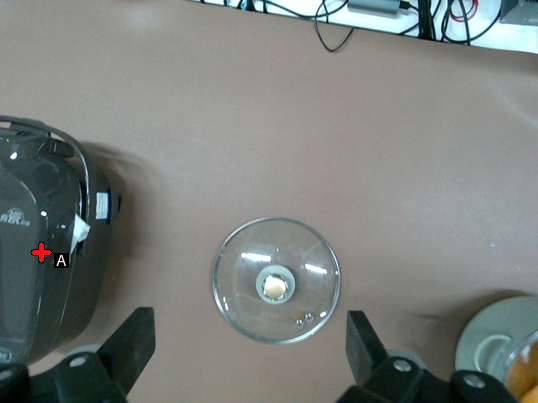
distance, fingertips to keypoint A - 0.434 meters.
